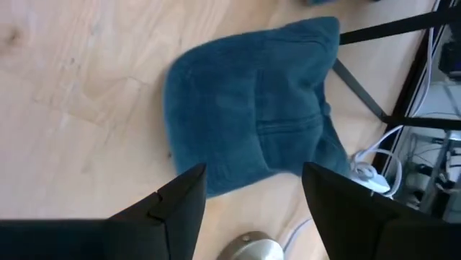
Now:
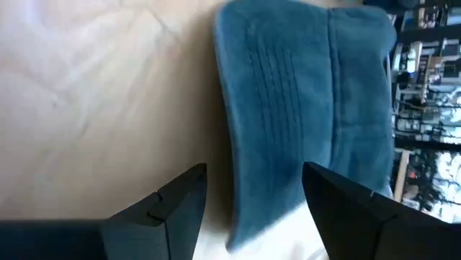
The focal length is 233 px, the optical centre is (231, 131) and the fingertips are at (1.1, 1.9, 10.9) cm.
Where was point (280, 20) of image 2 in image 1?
[214, 60]
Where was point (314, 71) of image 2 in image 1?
[236, 91]
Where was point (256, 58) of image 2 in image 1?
[186, 93]
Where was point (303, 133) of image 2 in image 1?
[221, 132]
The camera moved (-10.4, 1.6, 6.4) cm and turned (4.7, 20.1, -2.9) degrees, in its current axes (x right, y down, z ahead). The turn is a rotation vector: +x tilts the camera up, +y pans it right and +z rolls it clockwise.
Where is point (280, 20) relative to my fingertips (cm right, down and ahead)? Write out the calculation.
Same point in image 1: (214, 60)
Lens distortion: small
Without the rotation = (214, 60) rotated by (-4.7, -20.1, 2.9) degrees = (131, 72)
Disparity in x = 131 - 280 = -149 px
Pixels from centre = 131 - 231 = -100 px
Depth = (focal length * move right - pixels from centre * move ahead) / disparity = (233 * (-10.4) - (-100) * 6.4) / (-149) = (-2423.2 - (-640)) / (-149) = -1783.2 / (-149) = 12.0 cm
Right of the camera = (x - centre x) * depth / focal length = (280 - 231) * 12.0 / 233 = 2.5 cm
Down from the camera = (y - centre y) * depth / focal length = (20 - 131) * 12.0 / 233 = -5.7 cm
From the fingertips = (right, down, depth) - fingertips = (2.5, -5.7, 12.0) - (1.1, 1.9, 10.9) = (1.4, -7.6, 1.1) cm
Would closing now pinch that exact spot? no
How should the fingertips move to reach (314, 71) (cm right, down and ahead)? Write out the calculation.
Same point in image 1: (236, 91)
Lens distortion: small
Without the rotation = (236, 91) rotated by (-4.7, -20.1, 2.9) degrees = (153, 107)
Disparity in x = 153 - 314 = -161 px
Pixels from centre = 153 - 231 = -78 px
Depth = (focal length * move right - pixels from centre * move ahead) / disparity = (233 * (-10.4) - (-78) * 6.4) / (-161) = (-2423.2 - (-499.2)) / (-161) = -1924 / (-161) = 12.0 cm
Right of the camera = (x - centre x) * depth / focal length = (314 - 231) * 12.0 / 233 = 4.3 cm
Down from the camera = (y - centre y) * depth / focal length = (71 - 131) * 12.0 / 233 = -3.1 cm
From the fingertips = (right, down, depth) - fingertips = (4.3, -3.1, 12.0) - (1.1, 1.9, 10.9) = (3.2, -5.0, 1.1) cm
Would closing now pinch that exact spot? no
